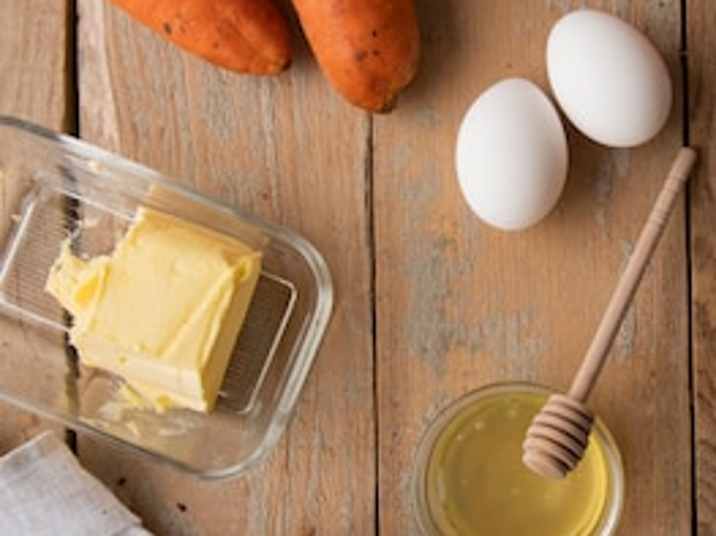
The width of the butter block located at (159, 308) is 0.073 m.
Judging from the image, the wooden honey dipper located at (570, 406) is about 0.134 m long.
